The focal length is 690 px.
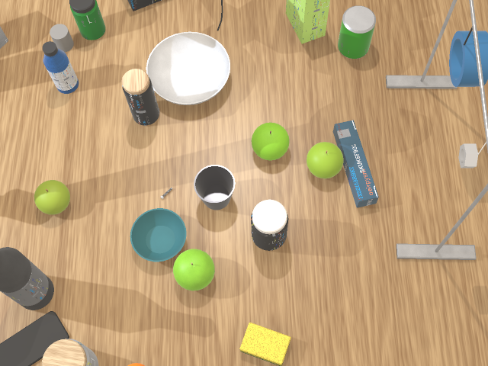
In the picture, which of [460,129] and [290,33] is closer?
[460,129]

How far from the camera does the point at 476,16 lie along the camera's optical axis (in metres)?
1.647

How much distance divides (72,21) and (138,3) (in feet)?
0.546

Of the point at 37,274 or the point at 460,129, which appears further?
the point at 460,129

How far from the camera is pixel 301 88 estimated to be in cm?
158.2

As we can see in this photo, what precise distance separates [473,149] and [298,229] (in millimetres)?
431

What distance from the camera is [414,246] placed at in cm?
141.8

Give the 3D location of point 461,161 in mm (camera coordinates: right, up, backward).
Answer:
(372, 37, -1176)

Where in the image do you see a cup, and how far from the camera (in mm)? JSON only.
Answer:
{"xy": [214, 186], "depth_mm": 1489}

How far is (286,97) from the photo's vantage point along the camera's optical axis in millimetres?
1574

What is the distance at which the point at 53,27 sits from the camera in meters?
1.598

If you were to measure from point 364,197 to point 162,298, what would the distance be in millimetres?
467

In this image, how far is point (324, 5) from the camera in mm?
1522

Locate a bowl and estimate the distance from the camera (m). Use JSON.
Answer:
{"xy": [158, 235], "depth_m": 1.449}

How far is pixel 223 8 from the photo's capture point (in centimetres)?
167.4

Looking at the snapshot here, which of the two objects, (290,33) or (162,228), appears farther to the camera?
(290,33)

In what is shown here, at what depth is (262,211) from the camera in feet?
4.405

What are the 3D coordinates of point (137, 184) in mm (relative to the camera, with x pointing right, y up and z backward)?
(-232, -2, -1499)

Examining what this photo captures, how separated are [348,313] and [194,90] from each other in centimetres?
61.1
